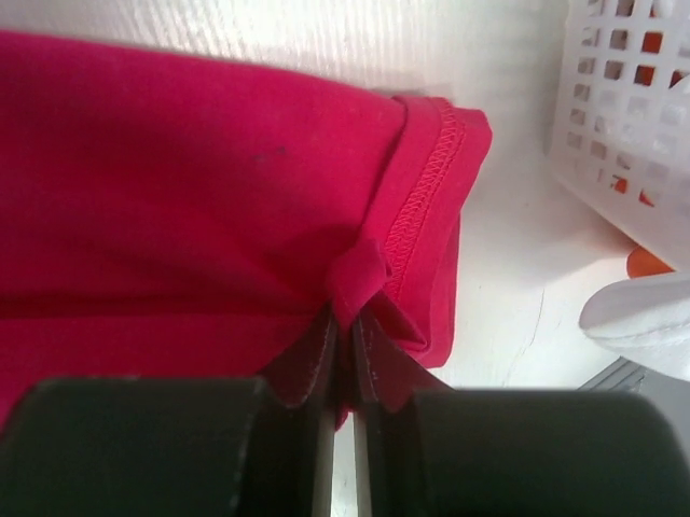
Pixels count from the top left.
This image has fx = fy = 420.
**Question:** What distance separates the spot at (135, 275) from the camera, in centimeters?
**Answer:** It's roughly 13.1 cm from the lens.

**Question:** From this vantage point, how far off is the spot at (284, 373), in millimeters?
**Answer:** That's 84 mm.

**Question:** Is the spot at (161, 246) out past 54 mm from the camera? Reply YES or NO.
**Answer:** YES

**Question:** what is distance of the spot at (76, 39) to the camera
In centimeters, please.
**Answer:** Roughly 10.4 cm from the viewpoint.

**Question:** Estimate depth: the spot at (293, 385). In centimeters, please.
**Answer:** 7.7 cm, roughly.

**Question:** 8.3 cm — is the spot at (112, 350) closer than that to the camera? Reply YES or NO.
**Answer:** NO

